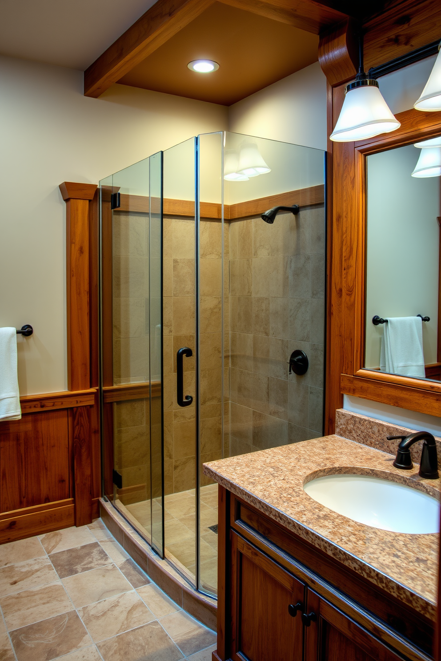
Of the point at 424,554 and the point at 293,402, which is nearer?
the point at 424,554

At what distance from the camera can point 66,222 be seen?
2742mm

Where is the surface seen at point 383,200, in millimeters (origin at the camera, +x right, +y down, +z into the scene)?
(599, -478, 1750)

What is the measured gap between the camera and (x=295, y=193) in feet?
6.75

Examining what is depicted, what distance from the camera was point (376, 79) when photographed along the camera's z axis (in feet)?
5.78

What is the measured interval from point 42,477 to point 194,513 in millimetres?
1149

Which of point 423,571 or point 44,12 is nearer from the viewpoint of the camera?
point 423,571

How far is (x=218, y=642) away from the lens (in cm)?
163

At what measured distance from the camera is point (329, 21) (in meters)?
1.81

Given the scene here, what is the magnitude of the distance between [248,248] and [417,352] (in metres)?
0.77

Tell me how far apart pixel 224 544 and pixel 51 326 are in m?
1.68

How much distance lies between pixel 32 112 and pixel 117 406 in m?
1.69

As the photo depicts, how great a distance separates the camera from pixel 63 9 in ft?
6.78

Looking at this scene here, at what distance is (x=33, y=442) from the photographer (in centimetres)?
269

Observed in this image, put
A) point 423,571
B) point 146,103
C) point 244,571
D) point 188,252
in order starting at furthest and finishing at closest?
point 146,103 > point 188,252 > point 244,571 > point 423,571

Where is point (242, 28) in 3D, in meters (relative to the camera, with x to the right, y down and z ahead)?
(0.10, -1.38, 2.18)

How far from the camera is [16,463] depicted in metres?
2.65

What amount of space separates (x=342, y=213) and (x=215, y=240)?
53cm

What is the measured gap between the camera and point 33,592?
220 cm

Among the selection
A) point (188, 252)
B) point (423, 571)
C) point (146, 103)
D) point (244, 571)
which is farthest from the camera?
point (146, 103)

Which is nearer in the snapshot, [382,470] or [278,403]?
[382,470]

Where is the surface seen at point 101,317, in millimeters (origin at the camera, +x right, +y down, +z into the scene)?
(-716, -76, 2863)

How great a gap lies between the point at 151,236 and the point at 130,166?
58cm
